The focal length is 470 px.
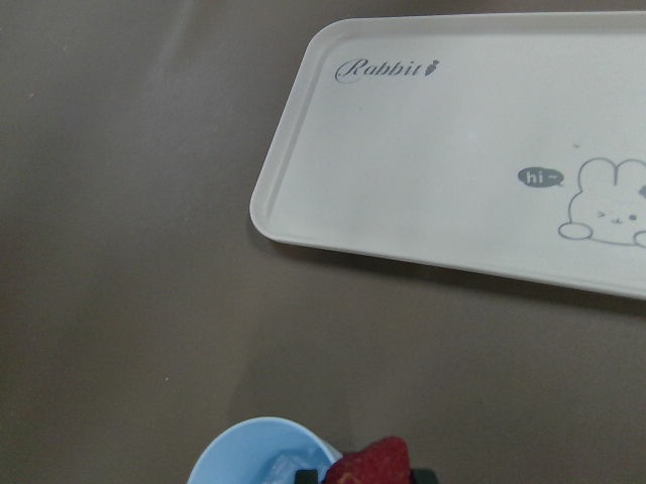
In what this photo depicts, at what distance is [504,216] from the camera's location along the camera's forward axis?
1.025 ft

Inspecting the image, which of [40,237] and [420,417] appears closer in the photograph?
[420,417]

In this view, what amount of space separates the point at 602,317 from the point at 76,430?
0.36 metres

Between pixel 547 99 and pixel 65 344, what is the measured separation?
415mm

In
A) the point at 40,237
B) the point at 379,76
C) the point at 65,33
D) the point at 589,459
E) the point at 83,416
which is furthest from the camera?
the point at 65,33

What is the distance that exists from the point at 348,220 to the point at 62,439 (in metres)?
0.26

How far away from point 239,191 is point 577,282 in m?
0.26

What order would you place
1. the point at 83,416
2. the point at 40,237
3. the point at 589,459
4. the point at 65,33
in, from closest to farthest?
the point at 589,459, the point at 83,416, the point at 40,237, the point at 65,33

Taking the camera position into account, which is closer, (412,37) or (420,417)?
(420,417)

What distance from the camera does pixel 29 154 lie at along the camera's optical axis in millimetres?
485

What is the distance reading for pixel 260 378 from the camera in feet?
1.03

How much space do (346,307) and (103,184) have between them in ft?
0.88

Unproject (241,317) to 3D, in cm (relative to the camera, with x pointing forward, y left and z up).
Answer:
(33.7, 6.0, -5.5)

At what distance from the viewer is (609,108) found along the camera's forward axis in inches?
12.75

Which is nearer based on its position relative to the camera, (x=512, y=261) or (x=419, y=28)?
(x=512, y=261)

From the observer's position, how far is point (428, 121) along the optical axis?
36.2cm

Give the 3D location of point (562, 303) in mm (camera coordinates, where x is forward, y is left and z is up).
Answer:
(281, -144, -38)

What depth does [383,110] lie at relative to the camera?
379 mm

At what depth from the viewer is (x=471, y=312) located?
0.964 feet

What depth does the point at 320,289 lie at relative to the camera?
329 millimetres

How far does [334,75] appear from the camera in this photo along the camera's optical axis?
40.9 centimetres

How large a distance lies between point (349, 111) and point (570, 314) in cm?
22.5

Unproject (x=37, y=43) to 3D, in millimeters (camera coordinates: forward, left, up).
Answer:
(574, 354, 243)
